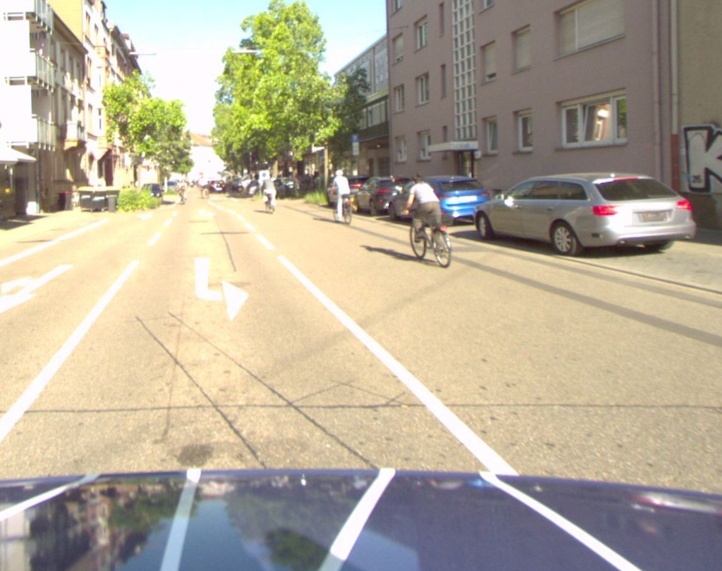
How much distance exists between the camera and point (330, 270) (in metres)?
10.5

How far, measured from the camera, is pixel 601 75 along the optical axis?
17223mm

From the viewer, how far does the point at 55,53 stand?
91.4 ft

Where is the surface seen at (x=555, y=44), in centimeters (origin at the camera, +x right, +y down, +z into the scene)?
(563, -735, 1882)

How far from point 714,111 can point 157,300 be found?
41.5 ft

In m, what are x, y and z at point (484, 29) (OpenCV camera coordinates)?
(4.46, -9.73, 22.67)

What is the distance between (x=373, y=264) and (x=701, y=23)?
921cm

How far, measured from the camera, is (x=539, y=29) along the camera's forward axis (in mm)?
19501

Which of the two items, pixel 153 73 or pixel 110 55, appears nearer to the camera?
pixel 153 73

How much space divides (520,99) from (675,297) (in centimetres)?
1330

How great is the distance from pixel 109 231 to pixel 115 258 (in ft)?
22.9

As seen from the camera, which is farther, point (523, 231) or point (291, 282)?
point (523, 231)

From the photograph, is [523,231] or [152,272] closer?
[152,272]

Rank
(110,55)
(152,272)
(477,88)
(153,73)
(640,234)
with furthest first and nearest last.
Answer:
(110,55) > (153,73) > (477,88) > (640,234) > (152,272)

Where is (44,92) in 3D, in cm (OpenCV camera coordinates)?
(-1655, -987, 2602)

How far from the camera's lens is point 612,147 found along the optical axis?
690 inches

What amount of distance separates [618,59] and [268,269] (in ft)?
37.9

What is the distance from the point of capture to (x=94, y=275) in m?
9.60

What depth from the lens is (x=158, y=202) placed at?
104 feet

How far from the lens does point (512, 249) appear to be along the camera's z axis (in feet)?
45.2

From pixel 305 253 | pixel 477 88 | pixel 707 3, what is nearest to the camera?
pixel 305 253

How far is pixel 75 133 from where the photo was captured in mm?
29530

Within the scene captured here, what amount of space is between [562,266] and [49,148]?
2151 cm
